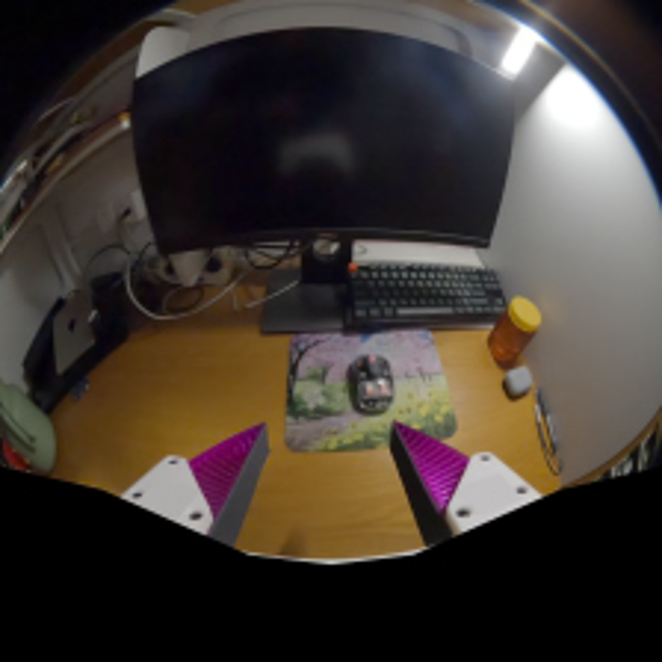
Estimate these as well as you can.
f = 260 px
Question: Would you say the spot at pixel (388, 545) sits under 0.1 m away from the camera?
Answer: no

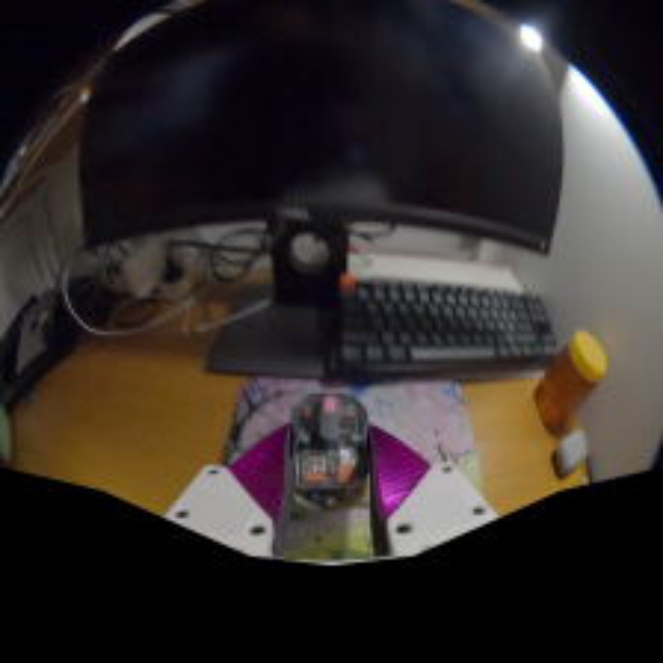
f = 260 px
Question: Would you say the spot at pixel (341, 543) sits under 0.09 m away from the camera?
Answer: no

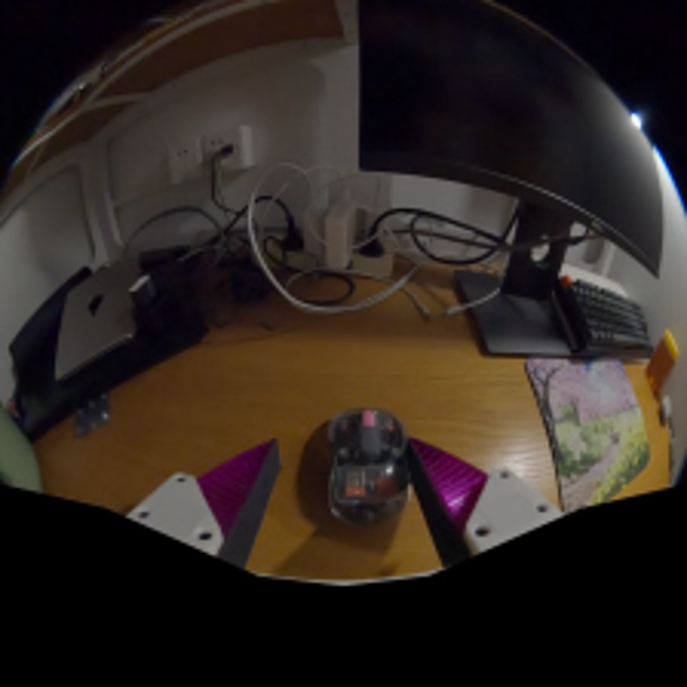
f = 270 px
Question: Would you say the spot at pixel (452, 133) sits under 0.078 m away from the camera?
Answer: no

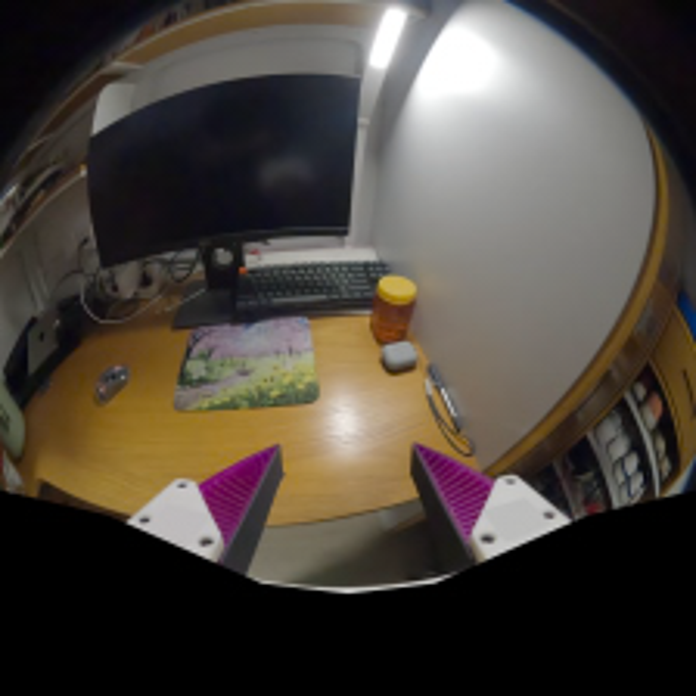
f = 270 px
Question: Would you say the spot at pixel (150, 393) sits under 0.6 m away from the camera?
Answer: yes

